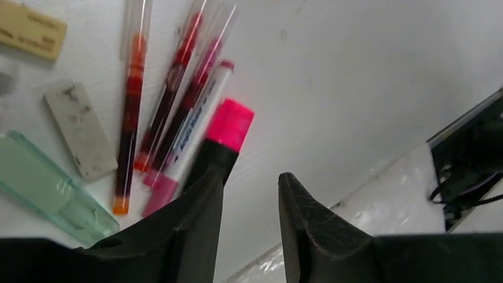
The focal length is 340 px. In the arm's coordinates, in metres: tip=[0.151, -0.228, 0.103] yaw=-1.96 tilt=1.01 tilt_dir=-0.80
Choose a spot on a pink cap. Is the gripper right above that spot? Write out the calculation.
Pink cap: at (230, 126)
Where the gripper would land: (179, 165)
Gap right in the picture ~ 0.034 m
Gap up in the picture ~ 0.026 m
Picture right, in the arm's axes = (cos(yaw), sin(yaw)) = (cos(-1.96), sin(-1.96)) = (-0.379, -0.925)
Picture up, in the arm's axes = (-sin(yaw), cos(yaw)) = (0.925, -0.379)
Move = gap right * picture right + gap up * picture up = 0.034 * (-0.379, -0.925) + 0.026 * (0.925, -0.379) = (0.011, -0.041) m
New position = tip + move = (0.151, -0.228) + (0.011, -0.041) = (0.162, -0.269) m
Distance to move = sqrt(0.011**2 + (-0.041)**2) = 0.042 m
Lined up (within 0.02 m)? 0.042 >= 0.02, so no
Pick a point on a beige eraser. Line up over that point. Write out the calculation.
Beige eraser: at (17, 26)
Where the gripper would land: (179, 165)
Gap right in the picture ~ -0.088 m
Gap up in the picture ~ 0.076 m
Picture right, in the arm's axes = (cos(yaw), sin(yaw)) = (cos(-1.96), sin(-1.96)) = (-0.379, -0.925)
Picture up, in the arm's axes = (-sin(yaw), cos(yaw)) = (0.925, -0.379)
Move = gap right * picture right + gap up * picture up = -0.088 * (-0.379, -0.925) + 0.076 * (0.925, -0.379) = (0.104, 0.053) m
New position = tip + move = (0.151, -0.228) + (0.104, 0.053) = (0.255, -0.175) m
Distance to move = sqrt(0.104**2 + 0.053**2) = 0.117 m
Lined up before moving (within 0.02 m)? 0.117 >= 0.02, so no
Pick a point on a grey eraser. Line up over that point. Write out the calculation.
Grey eraser: at (68, 101)
Where the gripper would land: (179, 165)
Gap right in the picture ~ -0.065 m
Gap up in the picture ~ 0.039 m
Picture right, in the arm's axes = (cos(yaw), sin(yaw)) = (cos(-1.96), sin(-1.96)) = (-0.379, -0.925)
Picture up, in the arm's axes = (-sin(yaw), cos(yaw)) = (0.925, -0.379)
Move = gap right * picture right + gap up * picture up = -0.065 * (-0.379, -0.925) + 0.039 * (0.925, -0.379) = (0.061, 0.045) m
New position = tip + move = (0.151, -0.228) + (0.061, 0.045) = (0.212, -0.183) m
Distance to move = sqrt(0.061**2 + 0.045**2) = 0.076 m
Lined up before moving (within 0.02 m)? 0.076 >= 0.02, so no
